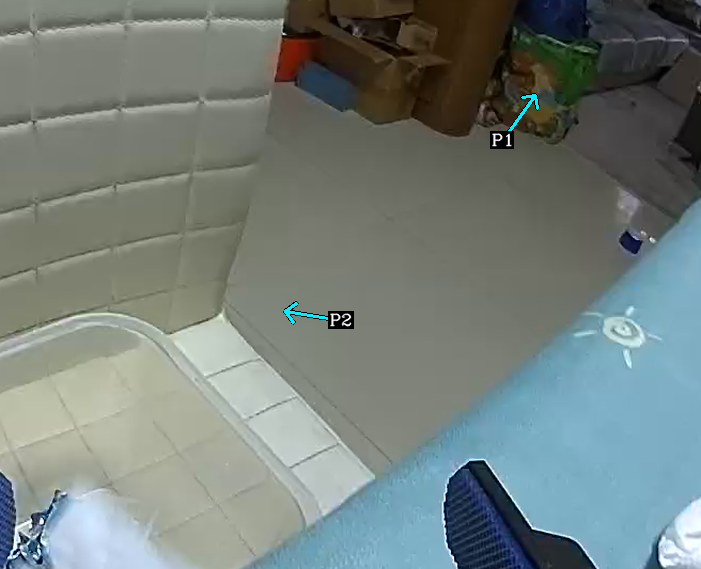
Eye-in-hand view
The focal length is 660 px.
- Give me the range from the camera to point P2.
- About 1.36 meters.
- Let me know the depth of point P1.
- About 2.38 meters.
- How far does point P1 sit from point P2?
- About 1.54 meters.
